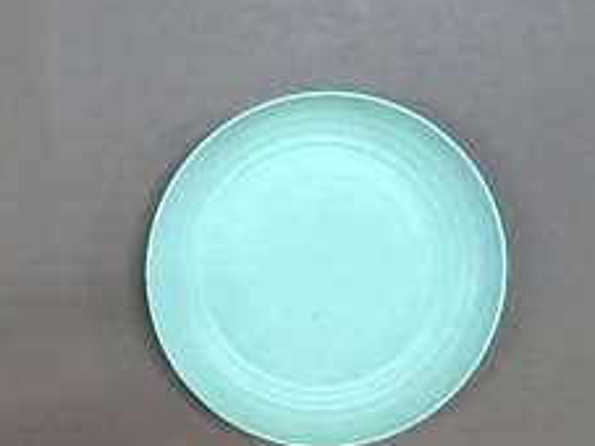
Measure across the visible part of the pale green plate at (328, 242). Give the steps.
True span ≈ 22.1 cm
Edges: (148, 270), (504, 270)
Span in the image = 504 - 148 = 356 px
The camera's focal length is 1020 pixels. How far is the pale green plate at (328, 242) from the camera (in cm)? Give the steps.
Depth = focal length * true span / span in the image = 1020 * 22.1 / 356 = 63.3 cm
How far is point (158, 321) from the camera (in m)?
0.634
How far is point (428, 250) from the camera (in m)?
0.641
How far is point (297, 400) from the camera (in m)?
0.647
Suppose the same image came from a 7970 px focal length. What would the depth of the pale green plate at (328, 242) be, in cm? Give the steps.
Depth = focal length * true span / span in the image = 7970 * 22.1 / 356 = 494.8 cm
